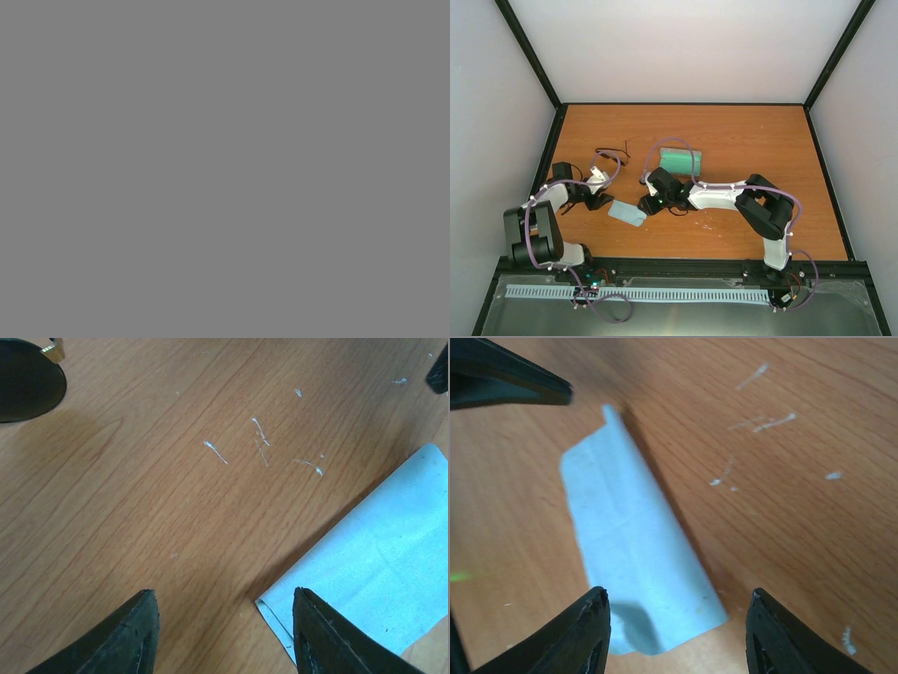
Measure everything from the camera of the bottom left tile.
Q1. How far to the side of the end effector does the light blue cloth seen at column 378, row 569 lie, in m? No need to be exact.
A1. 0.08 m to the right.

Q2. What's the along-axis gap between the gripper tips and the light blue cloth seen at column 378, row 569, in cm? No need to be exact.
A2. About 4 cm.

